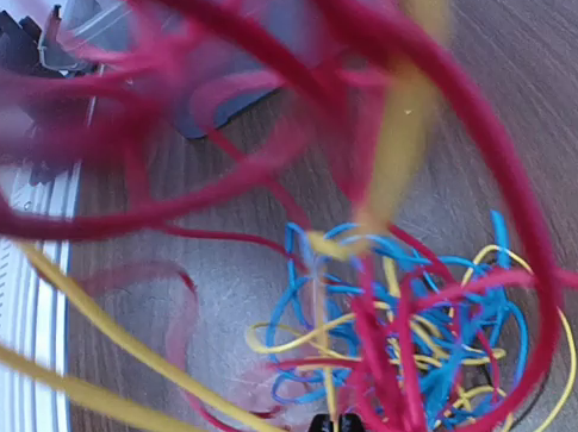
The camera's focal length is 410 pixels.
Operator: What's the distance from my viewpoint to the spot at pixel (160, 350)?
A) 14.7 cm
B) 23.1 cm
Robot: B
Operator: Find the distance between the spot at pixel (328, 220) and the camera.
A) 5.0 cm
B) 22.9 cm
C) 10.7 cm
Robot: B
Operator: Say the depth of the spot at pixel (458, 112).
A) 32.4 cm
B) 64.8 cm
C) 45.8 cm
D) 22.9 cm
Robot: D
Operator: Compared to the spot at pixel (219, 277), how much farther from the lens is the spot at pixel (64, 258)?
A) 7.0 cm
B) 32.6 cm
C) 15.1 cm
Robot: A
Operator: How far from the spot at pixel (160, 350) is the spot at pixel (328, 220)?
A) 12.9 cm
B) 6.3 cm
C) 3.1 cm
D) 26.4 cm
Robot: A
